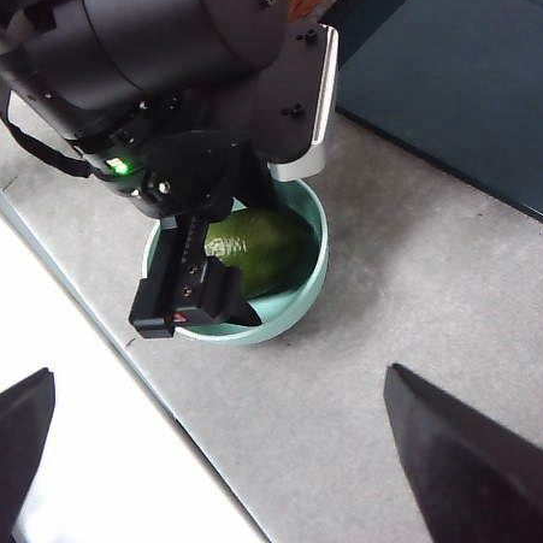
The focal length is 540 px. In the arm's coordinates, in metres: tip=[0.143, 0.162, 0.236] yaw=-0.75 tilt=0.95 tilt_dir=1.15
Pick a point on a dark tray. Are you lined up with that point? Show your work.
Dark tray: pixel (468, 60)
Where the gripper would land, going straight down: (377, 485)
Error right in the picture ≈ 0.098 m
Error up in the picture ≈ 0.268 m
Picture right, in the arm's axes = (cos(yaw), sin(yaw)) = (cos(-0.75), sin(-0.75)) = (0.732, -0.682)
Picture up, in the arm's axes = (-sin(yaw), cos(yaw)) = (0.682, 0.732)
Move = error right · picture right + error up · picture up = 0.098 · (0.732, -0.682) + 0.268 · (0.682, 0.732) = (0.255, 0.129) m
Goal = tip + move = (0.143, 0.162) + (0.255, 0.129) = (0.398, 0.291) m
Length of the move = √(0.255² + 0.129²) = 0.286 m
Lined up (within 0.02 m)? 0.286 ≥ 0.02, so no
